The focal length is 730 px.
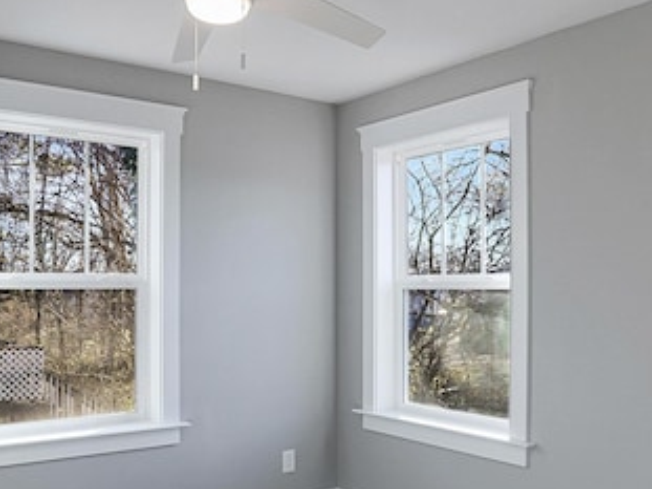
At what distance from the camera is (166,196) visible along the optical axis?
12.3ft

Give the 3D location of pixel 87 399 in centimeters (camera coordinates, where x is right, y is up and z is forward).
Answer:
(-120, -78, 354)

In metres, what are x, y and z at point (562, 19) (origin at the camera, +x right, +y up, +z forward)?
(0.97, 0.91, 3.16)

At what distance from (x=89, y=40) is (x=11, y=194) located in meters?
0.79

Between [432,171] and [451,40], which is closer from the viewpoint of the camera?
[451,40]

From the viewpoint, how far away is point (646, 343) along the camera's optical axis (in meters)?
2.91

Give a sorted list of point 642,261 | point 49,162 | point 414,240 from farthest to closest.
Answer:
point 414,240
point 49,162
point 642,261

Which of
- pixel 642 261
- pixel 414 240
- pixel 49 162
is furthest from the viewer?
pixel 414 240

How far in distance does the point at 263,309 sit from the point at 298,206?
0.64 meters

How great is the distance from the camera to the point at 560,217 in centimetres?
326

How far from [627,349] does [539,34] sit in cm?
140

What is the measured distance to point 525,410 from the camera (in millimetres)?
3312

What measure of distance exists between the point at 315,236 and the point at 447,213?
2.66 feet

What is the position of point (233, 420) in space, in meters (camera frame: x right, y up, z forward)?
(-0.51, -0.97, 3.91)

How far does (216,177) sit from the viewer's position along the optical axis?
155 inches

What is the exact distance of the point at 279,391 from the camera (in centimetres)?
411

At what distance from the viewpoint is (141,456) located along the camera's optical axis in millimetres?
3558

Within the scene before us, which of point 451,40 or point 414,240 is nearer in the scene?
point 451,40

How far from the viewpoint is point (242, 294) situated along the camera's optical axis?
13.1ft

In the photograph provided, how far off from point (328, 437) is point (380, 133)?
5.90 feet

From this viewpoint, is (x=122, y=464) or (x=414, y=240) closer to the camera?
(x=122, y=464)

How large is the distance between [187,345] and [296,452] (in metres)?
0.95

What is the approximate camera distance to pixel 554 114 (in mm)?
3305
